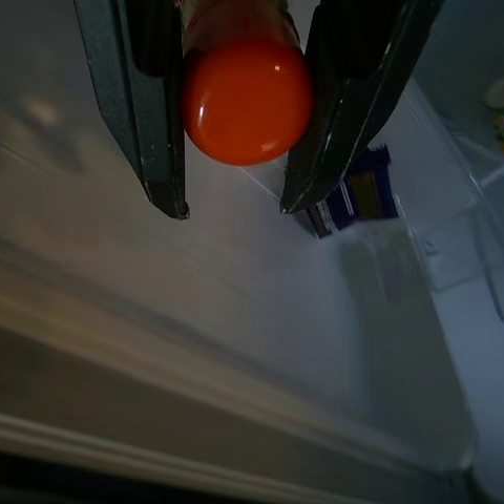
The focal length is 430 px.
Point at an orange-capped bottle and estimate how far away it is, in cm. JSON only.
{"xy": [247, 81], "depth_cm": 7.4}
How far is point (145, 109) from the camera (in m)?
0.072
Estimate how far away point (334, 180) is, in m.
0.086
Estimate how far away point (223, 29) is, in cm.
7.9
